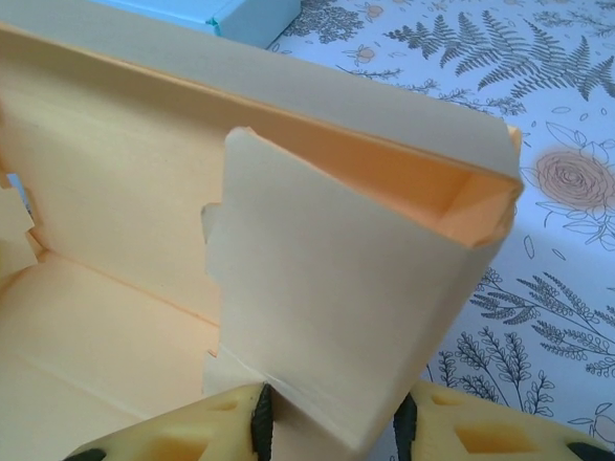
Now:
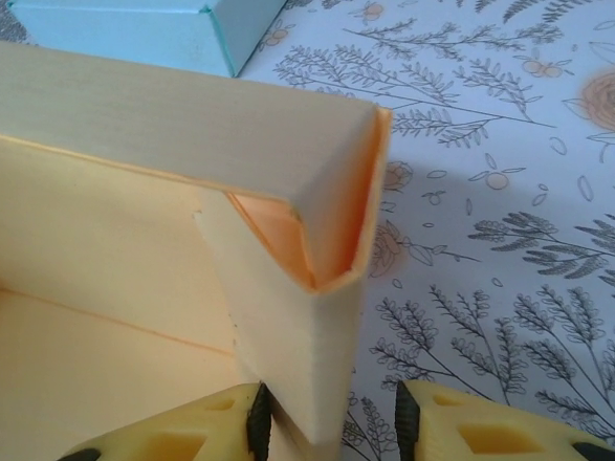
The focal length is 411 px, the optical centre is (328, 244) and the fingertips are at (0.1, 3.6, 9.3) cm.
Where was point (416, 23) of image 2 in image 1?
[402, 74]
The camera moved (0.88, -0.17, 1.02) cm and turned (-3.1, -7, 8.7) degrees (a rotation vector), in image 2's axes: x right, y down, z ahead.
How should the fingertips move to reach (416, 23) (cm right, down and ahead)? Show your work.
Same point in image 1: (402, 74)
Lens distortion: small, but the point shifts too little to triangulate reliably
Estimated depth ≈ 24.2 cm
Right of the camera ≈ 5.2 cm
Down from the camera ≈ -13.2 cm
Offset = (right, down, depth) - fingertips = (5.2, -13.2, 24.2) - (0.1, 3.6, 9.3) = (5.1, -16.8, 14.9) cm
Between the fingers? no
